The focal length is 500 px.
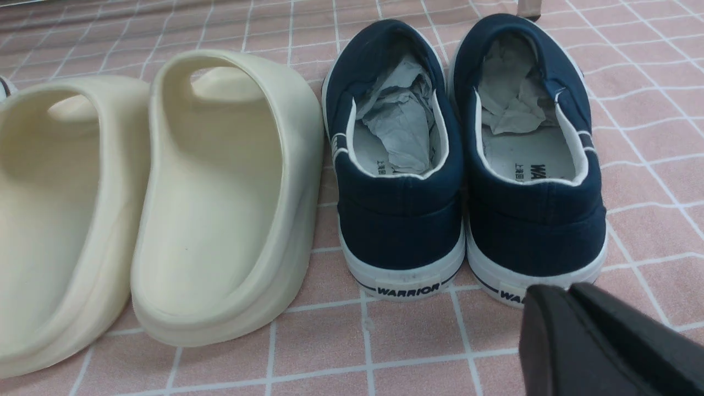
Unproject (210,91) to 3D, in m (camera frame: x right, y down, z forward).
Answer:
(-0.123, -0.094, 0.406)

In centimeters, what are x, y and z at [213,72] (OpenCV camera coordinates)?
(-12.6, -11.4, 42.3)

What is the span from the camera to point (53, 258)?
296mm

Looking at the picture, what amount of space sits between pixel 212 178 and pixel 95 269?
0.10m

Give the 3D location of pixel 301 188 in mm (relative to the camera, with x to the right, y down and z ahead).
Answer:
(-37, -11, 301)

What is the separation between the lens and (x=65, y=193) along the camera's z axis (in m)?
0.34

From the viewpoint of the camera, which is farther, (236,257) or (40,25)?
(40,25)

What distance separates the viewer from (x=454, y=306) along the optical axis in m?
0.26

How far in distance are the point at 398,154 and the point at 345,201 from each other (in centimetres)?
8.2

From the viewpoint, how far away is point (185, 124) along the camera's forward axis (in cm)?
35.5

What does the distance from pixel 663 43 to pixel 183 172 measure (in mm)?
408

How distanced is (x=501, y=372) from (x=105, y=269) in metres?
0.21

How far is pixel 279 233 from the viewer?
26.7 cm

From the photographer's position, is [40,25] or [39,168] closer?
[39,168]

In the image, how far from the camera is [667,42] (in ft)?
1.42

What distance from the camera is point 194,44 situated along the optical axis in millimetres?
533

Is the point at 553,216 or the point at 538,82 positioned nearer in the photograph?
the point at 553,216

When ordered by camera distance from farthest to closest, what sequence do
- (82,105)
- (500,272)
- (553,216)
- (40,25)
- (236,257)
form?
(40,25), (82,105), (236,257), (500,272), (553,216)

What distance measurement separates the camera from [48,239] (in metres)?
0.31

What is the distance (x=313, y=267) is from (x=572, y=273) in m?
0.14

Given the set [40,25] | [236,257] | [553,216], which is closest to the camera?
[553,216]

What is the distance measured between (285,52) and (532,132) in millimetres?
277

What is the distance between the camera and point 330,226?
31.5cm
